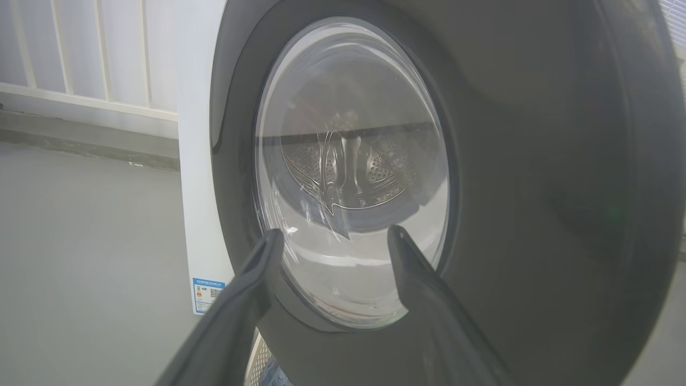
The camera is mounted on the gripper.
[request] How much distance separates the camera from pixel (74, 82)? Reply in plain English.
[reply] Measured from the camera, pixel (74, 82) is 119.2cm away.
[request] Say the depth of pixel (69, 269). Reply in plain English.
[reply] Pixel (69, 269) lies at roughly 66.1cm from the camera.
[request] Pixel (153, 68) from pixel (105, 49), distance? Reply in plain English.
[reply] The segment joining pixel (153, 68) and pixel (105, 49) has a length of 21.6cm.
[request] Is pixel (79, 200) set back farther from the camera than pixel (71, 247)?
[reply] Yep.
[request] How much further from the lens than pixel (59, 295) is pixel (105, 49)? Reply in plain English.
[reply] In this image, pixel (105, 49) is behind pixel (59, 295) by roughly 54.0cm.
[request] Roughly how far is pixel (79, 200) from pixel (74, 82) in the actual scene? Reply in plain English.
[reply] The straight-line distance between pixel (79, 200) and pixel (74, 82) is 71.6cm.
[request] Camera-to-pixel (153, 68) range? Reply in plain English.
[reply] Relative to the camera, pixel (153, 68) sits at a depth of 118.5cm.
